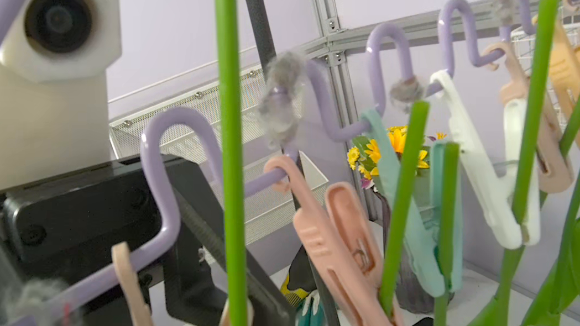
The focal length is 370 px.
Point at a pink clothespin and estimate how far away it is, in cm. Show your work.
Pixel: (336, 237)
Edge pixels: (314, 265), (373, 236)
Span in pixels = √((373 - 314)² + (265 - 236)²) = 66 px
True span ≈ 2.3 cm
Depth = focal length · true span / span in pixels = 370 · 2.3 / 66 = 12.9 cm
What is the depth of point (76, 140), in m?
0.136
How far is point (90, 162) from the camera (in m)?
0.145
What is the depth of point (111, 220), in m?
0.144
